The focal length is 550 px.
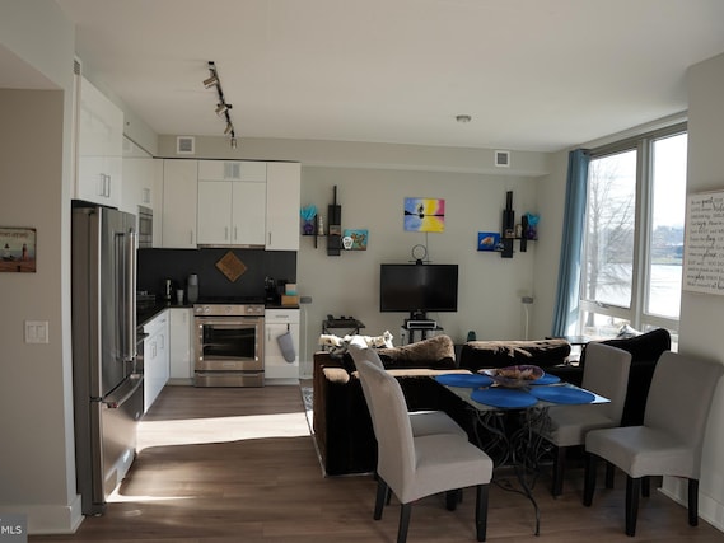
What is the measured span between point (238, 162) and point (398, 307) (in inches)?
103

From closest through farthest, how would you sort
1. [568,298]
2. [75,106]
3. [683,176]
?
[75,106], [683,176], [568,298]

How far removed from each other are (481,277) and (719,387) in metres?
4.00

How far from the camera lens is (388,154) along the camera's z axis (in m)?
6.52

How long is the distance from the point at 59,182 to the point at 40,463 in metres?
1.53

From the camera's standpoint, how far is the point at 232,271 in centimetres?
683

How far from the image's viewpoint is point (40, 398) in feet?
9.69

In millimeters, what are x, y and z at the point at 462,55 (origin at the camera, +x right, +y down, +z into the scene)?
(637, -1375, 3534)

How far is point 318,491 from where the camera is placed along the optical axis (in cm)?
368

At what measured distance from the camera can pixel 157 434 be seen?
464 centimetres

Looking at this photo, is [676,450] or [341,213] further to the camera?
[341,213]

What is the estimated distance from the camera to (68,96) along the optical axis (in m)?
2.95

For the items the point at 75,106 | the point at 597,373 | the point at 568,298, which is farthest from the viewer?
the point at 568,298

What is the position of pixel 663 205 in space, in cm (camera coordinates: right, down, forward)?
(279, -61, 520)

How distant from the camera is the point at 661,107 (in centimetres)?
471

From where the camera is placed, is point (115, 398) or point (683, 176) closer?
point (115, 398)

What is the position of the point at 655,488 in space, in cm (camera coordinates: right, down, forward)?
(205, 152, 392)

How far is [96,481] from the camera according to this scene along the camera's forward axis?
10.5 feet

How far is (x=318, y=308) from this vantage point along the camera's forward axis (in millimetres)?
6999

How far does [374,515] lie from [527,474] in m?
1.35

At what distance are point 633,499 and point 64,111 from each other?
384 cm

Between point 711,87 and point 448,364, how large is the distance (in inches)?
97.6

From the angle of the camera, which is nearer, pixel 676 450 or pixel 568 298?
pixel 676 450
